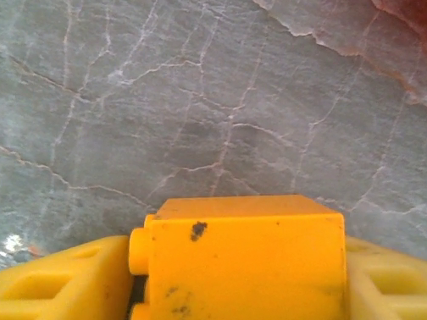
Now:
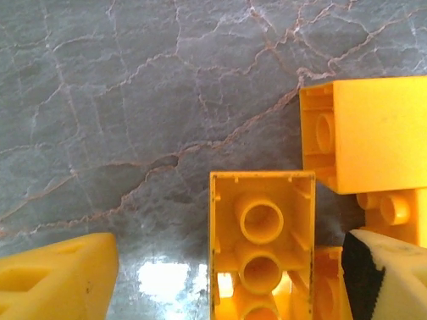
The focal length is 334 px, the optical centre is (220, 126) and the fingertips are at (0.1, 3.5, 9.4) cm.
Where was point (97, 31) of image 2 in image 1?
[289, 136]
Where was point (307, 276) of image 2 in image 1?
out of view
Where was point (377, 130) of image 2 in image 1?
out of view
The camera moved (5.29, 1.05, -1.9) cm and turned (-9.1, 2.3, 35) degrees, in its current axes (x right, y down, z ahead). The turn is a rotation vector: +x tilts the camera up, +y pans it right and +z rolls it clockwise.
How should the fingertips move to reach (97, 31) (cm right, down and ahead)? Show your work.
In image 1: (289, 136)
Lens distortion: small
With the camera's turn undone = (289, 136) rotated by (9.1, -2.3, -35) degrees = (254, 48)
Disparity in x = 254 - 97 = 157 px
Pixels from centre = 254 - 220 = 34 px
Depth = (focal length * move right - pixels from centre * move ahead) / disparity = (334 * 5.29 - 34 * (-1.9)) / 157 = (1766.86 - (-64.6)) / 157 = 1831.46 / 157 = 11.7 cm
Right of the camera = (x - centre x) * depth / focal length = (97 - 220) * 11.7 / 334 = -4.3 cm
Down from the camera = (y - centre y) * depth / focal length = (31 - 126) * 11.7 / 334 = -3.3 cm
Offset = (right, down, depth) - fingertips = (-4.3, -3.3, 11.7) - (0.1, 3.5, 9.4) = (-4.4, -6.8, 2.3) cm
Would closing now pinch that exact spot? no
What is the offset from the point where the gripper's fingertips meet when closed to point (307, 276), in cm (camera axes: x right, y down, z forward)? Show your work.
In image 1: out of view, so can't triangulate
Depth by eye: about 9.4 cm
Right of the camera = (x - centre x) * depth / focal length = (307 - 220) * 9.4 / 334 = 2.4 cm
Down from the camera = (y - centre y) * depth / focal length = (276 - 126) * 9.4 / 334 = 4.2 cm
Offset = (right, down, depth) - fingertips = (2.4, 4.2, 9.4) - (0.1, 3.5, 9.4) = (2.3, 0.7, 0.0) cm
Would closing now pinch that exact spot? maybe
